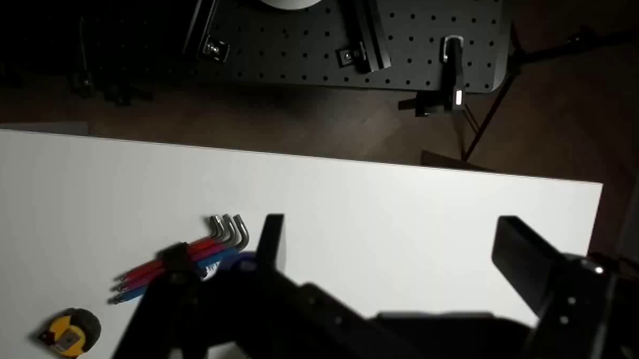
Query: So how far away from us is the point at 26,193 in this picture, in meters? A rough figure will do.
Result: 0.57 meters
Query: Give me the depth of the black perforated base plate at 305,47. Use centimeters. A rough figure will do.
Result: 57 centimeters
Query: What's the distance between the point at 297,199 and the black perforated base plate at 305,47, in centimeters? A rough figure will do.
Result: 23 centimeters
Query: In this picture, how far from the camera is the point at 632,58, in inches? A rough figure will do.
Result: 63 inches
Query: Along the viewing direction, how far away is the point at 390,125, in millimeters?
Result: 1482 millimeters
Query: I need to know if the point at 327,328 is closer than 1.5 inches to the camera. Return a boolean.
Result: false
